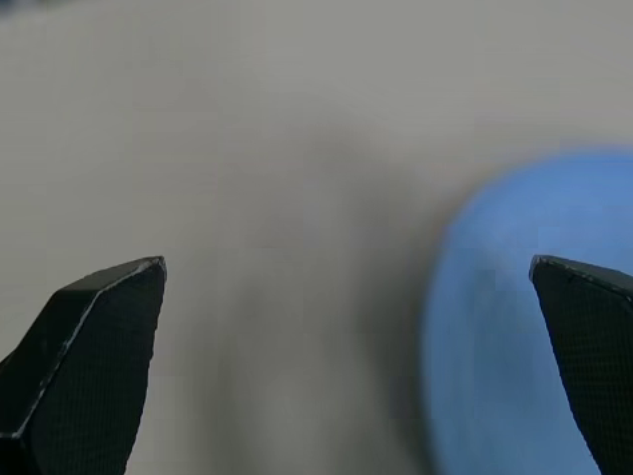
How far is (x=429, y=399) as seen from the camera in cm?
14.6

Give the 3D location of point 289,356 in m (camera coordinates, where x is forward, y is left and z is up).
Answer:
(0.161, 0.008, -0.036)

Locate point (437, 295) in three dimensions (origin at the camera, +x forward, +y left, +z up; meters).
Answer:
(0.168, -0.038, -0.018)

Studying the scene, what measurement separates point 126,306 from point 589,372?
0.075 metres

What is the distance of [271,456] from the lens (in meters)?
0.142

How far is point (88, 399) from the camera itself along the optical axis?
0.225 feet

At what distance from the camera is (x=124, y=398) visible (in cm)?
8.1

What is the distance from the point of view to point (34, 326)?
68mm

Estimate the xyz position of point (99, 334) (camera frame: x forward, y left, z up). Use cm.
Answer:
(7.2, 3.0, -1.3)

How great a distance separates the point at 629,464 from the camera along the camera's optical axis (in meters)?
0.074

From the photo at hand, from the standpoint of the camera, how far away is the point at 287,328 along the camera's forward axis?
16.7 cm

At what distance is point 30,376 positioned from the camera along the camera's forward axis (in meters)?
0.061

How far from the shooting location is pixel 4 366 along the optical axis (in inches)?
2.46

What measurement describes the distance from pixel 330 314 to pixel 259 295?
24 millimetres
